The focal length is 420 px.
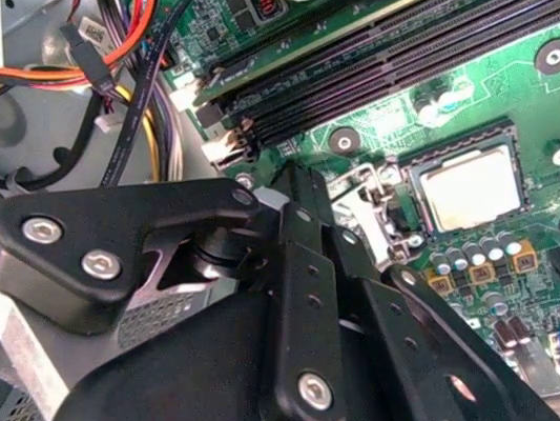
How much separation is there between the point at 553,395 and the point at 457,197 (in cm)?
11.0

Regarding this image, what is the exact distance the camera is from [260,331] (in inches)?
3.08

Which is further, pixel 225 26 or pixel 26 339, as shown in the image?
pixel 225 26

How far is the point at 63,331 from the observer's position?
0.225 ft

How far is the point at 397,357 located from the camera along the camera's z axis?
3.10 inches

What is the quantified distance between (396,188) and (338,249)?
6.9 centimetres

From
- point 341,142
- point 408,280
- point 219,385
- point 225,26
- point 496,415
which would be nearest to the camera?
point 219,385

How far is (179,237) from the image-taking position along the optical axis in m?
0.098

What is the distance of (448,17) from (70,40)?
115mm

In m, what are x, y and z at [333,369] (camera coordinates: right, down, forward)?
(0.009, 0.026, 0.069)

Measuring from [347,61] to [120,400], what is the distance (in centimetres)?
12.8

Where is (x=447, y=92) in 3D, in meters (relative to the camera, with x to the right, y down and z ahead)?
(0.061, -0.043, 0.152)

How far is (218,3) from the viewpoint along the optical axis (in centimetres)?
13.9

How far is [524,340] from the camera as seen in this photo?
205mm

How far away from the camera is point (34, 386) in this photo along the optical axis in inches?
2.58

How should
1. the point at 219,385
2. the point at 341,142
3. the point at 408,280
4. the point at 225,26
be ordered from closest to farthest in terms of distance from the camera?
the point at 219,385 < the point at 408,280 < the point at 225,26 < the point at 341,142

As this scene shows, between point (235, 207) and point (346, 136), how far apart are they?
7.2 cm

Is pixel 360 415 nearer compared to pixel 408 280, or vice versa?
pixel 360 415

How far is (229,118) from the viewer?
15.5 cm

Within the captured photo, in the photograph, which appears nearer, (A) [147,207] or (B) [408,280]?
(A) [147,207]

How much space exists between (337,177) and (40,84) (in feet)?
0.360

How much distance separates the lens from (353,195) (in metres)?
0.170

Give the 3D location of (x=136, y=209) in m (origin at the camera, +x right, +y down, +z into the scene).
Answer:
(-0.031, 0.000, 0.088)
